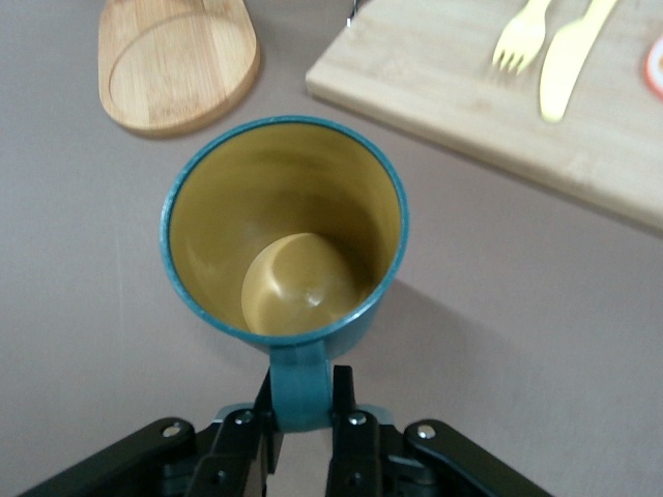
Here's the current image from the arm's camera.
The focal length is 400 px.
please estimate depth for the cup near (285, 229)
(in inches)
It's 7.6 inches away.
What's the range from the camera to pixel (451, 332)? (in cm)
Close to 21.2 centimeters.
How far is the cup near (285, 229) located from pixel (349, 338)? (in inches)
About 2.9 inches apart.
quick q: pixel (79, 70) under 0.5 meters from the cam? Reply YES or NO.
YES
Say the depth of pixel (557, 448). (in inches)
Roughly 7.2 inches from the viewpoint.
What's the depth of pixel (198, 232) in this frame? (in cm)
About 14.4 centimeters from the camera.
